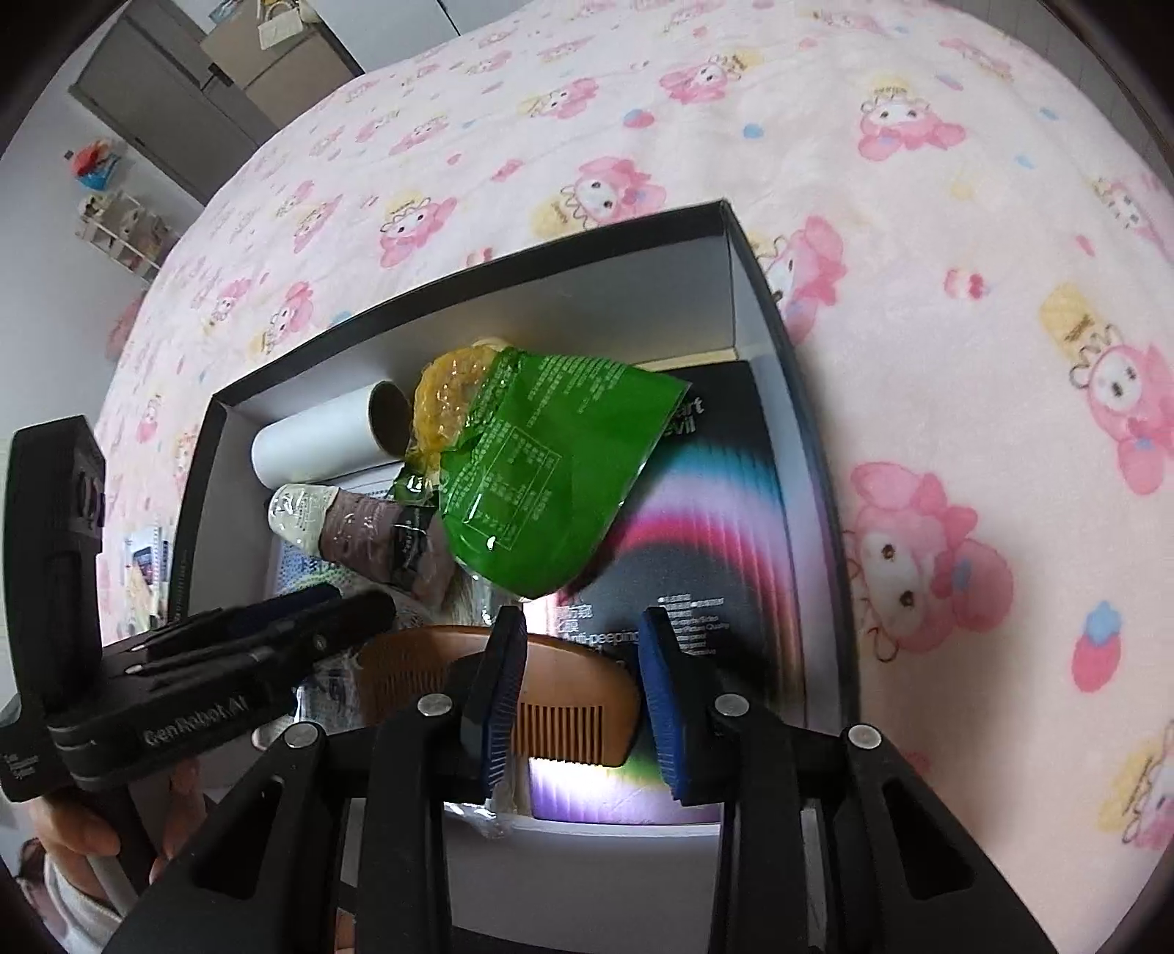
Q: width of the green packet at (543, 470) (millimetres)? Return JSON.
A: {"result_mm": 64}
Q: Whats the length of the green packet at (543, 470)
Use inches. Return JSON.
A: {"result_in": 3.6}
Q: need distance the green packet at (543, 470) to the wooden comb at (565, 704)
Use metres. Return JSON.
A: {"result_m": 0.082}
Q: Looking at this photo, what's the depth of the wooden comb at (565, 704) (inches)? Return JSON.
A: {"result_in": 5.8}
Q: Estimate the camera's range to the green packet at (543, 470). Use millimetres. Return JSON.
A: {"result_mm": 153}
